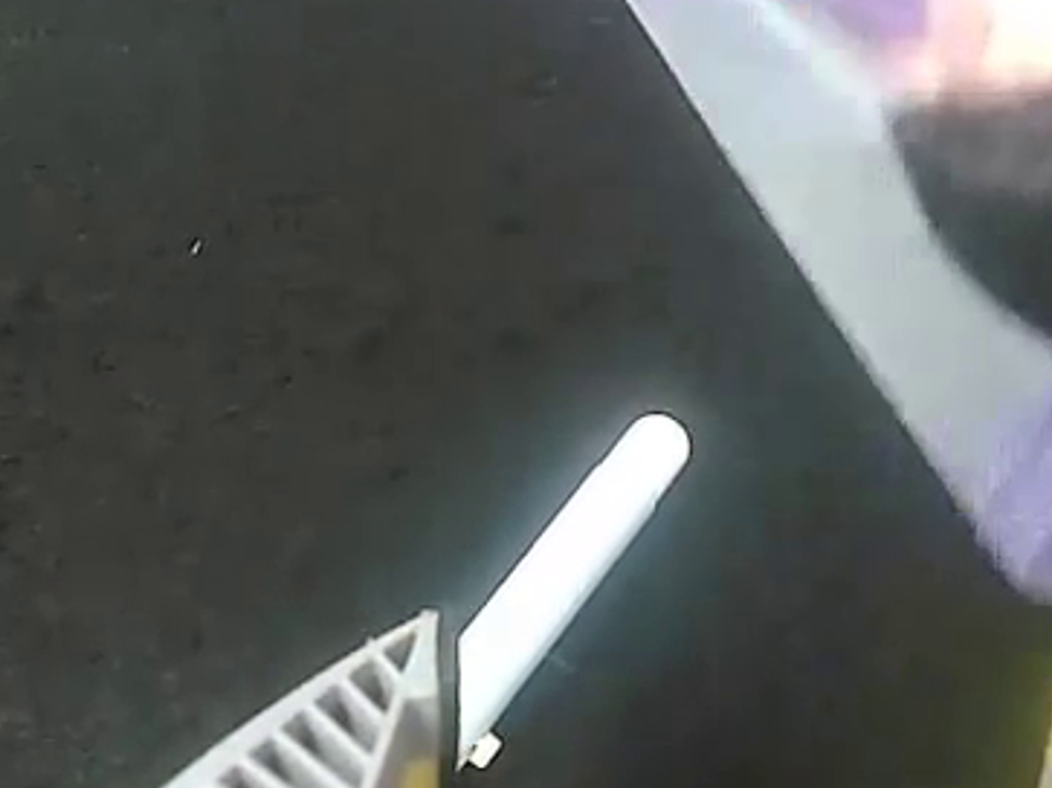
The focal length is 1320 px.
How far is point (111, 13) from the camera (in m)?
0.340
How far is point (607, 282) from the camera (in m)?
0.270
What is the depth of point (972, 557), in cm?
22.6
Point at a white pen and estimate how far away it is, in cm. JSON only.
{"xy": [563, 563], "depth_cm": 22.5}
